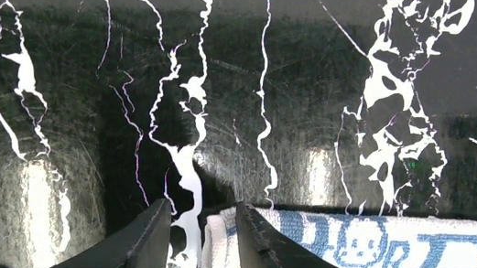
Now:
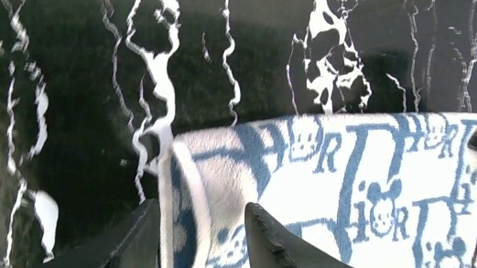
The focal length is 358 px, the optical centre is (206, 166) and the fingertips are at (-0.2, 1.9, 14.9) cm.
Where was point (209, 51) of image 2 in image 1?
[240, 137]
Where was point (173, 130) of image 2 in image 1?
[200, 221]
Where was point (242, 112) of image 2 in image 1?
[279, 198]
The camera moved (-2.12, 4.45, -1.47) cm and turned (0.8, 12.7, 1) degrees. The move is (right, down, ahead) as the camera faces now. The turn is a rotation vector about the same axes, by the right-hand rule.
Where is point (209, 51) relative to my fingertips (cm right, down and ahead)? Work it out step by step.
In image 1: (240, 137)
Lens distortion: small
Without the rotation = (240, 137) rotated by (-0.8, -12.7, -1) degrees = (160, 142)
Shift in y = 142 − 51 = 91 px
Pixels from centre = 142 − 166 = -24 px
Depth = (focal length × move down − pixels from centre × move ahead) / shift = (358 × 4.45 − (-24) × (-1.47)) / 91 = (1593.1 − 35.28) / 91 = 1557.82 / 91 = 17.1 cm
Right of the camera = (x − centre x) × depth / focal length = (209 − 206) × 17.1 / 358 = 0.1 cm
Down from the camera = (y − centre y) × depth / focal length = (51 − 166) × 17.1 / 358 = -5.5 cm
Offset = (right, down, depth) − fingertips = (0.1, -5.5, 17.1) − (-0.2, 1.9, 14.9) = (0.3, -7.4, 2.2) cm
Between the fingers? no
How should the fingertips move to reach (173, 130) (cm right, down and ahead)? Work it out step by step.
In image 1: (200, 221)
Lens distortion: small
Without the rotation = (200, 221) rotated by (-0.8, -12.7, -1) degrees = (120, 229)
Shift in y = 229 − 130 = 99 px
Pixels from centre = 229 − 166 = 63 px
Depth = (focal length × move down − pixels from centre × move ahead) / shift = (358 × 4.45 − 63 × (-1.47)) / 99 = (1593.1 − (-92.61)) / 99 = 1685.71 / 99 = 17.0 cm
Right of the camera = (x − centre x) × depth / focal length = (173 − 206) × 17.0 / 358 = -1.6 cm
Down from the camera = (y − centre y) × depth / focal length = (130 − 166) × 17.0 / 358 = -1.7 cm
Offset = (right, down, depth) − fingertips = (-1.6, -1.7, 17.0) − (-0.2, 1.9, 14.9) = (-1.4, -3.6, 2.1) cm
Between the fingers? no
